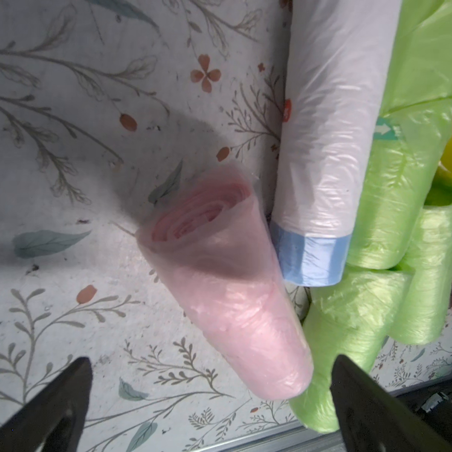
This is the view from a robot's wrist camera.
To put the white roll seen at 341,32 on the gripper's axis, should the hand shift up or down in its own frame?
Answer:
You'd move up.
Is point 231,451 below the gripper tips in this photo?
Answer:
Yes.
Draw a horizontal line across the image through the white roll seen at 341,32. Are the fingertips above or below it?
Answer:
In the image, the fingertips are below the white roll seen at 341,32.
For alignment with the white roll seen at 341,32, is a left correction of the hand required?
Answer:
no
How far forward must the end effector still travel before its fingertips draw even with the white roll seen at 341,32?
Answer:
Around 5.5 centimetres to go.
